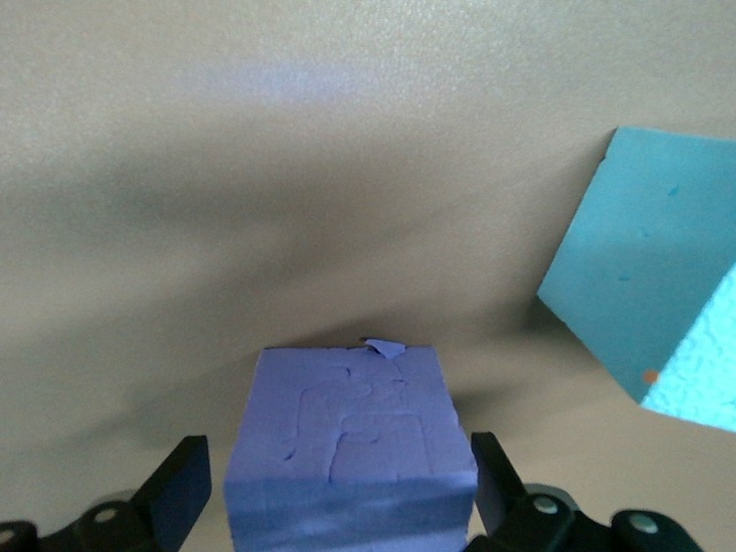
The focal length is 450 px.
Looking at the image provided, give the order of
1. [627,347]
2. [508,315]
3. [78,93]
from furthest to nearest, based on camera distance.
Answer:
[508,315], [78,93], [627,347]

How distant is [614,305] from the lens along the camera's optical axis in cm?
10.8

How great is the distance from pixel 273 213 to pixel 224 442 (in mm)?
93

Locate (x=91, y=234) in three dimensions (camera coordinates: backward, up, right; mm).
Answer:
(-136, 14, -86)

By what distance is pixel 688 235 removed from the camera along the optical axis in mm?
92

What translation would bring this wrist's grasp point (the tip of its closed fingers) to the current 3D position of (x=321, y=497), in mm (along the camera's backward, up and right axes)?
(61, 9, -1)

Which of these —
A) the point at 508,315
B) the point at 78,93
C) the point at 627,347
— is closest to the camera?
the point at 627,347

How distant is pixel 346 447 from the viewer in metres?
0.11

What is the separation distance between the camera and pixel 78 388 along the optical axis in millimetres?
158

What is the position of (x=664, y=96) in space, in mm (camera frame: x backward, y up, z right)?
(-125, 52, 83)

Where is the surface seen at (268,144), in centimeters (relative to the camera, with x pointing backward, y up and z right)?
(-12.7, 3.8, -2.9)

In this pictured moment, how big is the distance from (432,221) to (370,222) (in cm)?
1.9

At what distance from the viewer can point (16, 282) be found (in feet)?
0.46

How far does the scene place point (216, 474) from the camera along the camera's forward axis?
17.6 centimetres

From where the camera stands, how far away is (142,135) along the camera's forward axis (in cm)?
12.5

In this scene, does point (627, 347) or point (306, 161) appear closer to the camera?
point (627, 347)

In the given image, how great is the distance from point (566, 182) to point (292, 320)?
0.10m

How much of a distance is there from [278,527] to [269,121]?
0.10 m

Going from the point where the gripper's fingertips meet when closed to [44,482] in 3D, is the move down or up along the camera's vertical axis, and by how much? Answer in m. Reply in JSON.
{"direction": "down", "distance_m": 0.021}

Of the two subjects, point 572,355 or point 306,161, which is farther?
point 572,355

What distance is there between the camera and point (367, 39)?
118 millimetres

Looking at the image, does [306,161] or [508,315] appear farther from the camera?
[508,315]

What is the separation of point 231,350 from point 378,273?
5.8 centimetres

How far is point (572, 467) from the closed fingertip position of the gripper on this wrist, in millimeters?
96

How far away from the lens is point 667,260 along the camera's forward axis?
0.10 meters

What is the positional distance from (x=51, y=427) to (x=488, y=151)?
0.600 ft

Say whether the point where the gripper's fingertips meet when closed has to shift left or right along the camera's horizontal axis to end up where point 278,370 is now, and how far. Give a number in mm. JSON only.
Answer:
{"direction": "left", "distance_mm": 18}
